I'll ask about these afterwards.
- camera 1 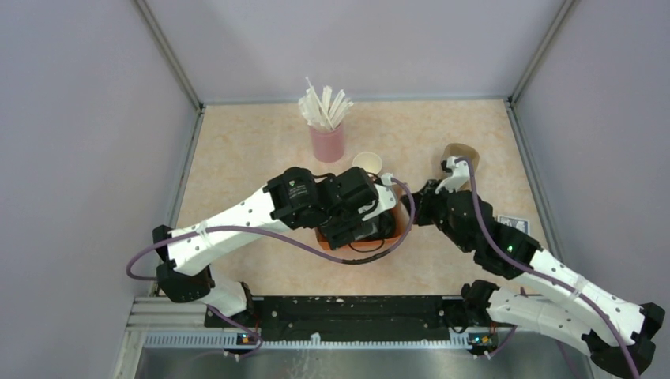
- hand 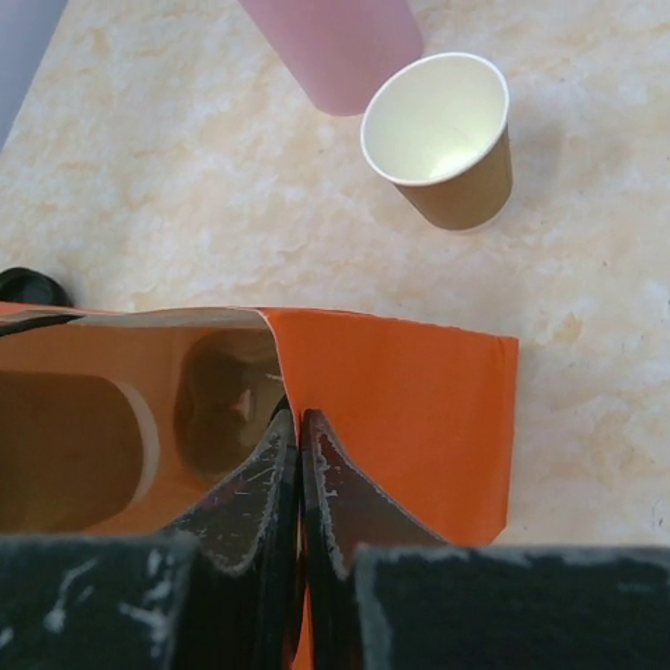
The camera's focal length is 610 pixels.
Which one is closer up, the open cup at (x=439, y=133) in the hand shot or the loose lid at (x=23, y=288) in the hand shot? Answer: The open cup.
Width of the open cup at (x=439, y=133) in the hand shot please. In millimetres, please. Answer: 87 millimetres.
